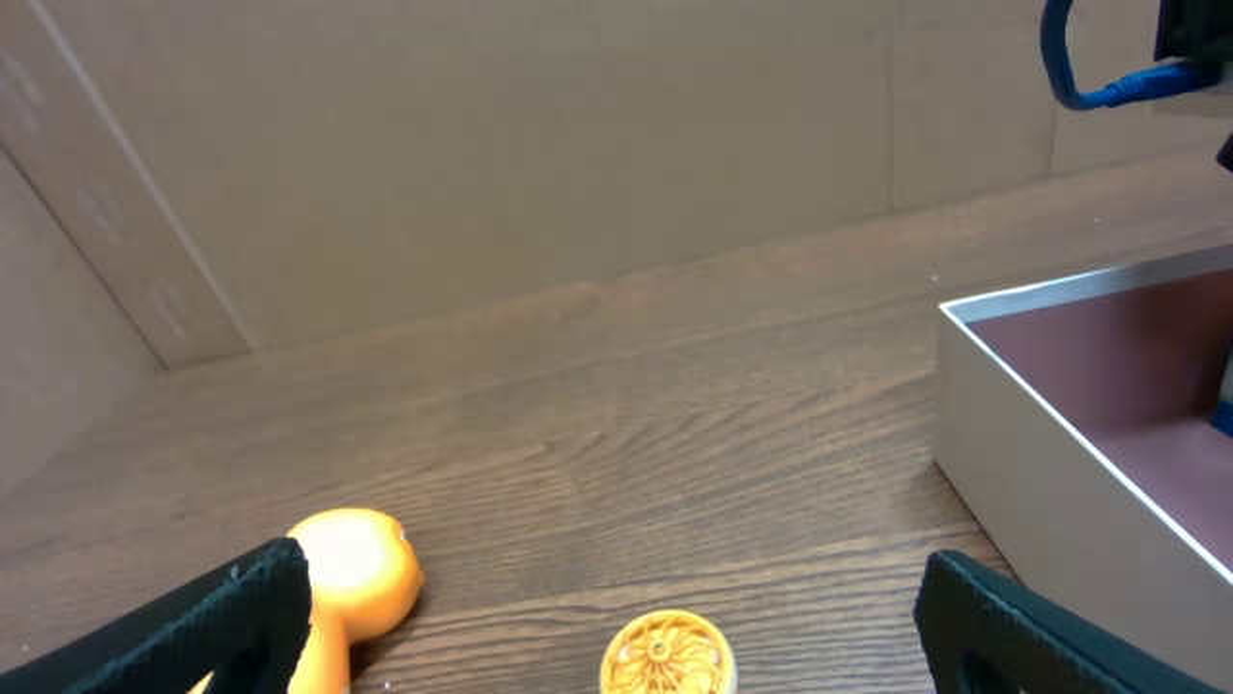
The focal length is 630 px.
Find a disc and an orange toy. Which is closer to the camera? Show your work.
Disc: at (669, 658), depth ~ 23.5 cm
Orange toy: at (357, 567), depth ~ 27.9 cm
Compare the depths: 23.5 < 27.9
Closer to the camera: disc
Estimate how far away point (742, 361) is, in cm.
43.6
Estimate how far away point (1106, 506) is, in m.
0.187
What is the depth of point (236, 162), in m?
0.551
